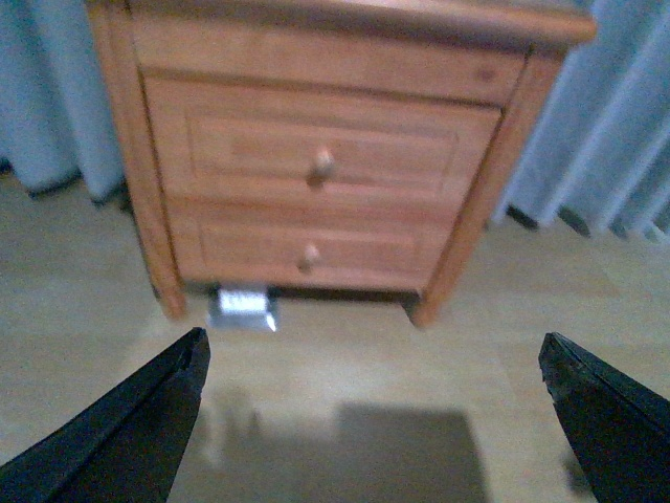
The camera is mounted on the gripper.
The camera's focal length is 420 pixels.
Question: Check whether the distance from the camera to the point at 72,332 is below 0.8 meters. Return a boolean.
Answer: true

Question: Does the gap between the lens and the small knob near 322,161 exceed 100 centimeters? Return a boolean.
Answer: false

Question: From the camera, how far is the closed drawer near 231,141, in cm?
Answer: roughly 45.1 centimeters

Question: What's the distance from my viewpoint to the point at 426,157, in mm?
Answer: roughly 478 millimeters

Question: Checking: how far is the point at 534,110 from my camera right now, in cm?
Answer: roughly 44.4 centimeters

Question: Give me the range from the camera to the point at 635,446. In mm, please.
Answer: roughly 74 millimeters

